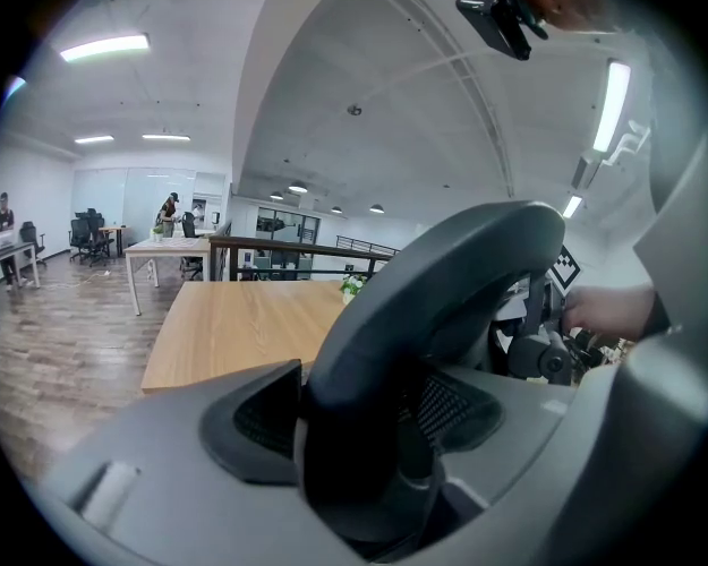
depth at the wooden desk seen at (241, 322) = 0.630 m
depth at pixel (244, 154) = 1.976 m
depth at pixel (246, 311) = 0.709 m
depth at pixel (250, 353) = 0.491 m
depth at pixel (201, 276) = 2.445 m
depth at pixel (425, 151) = 3.041 m
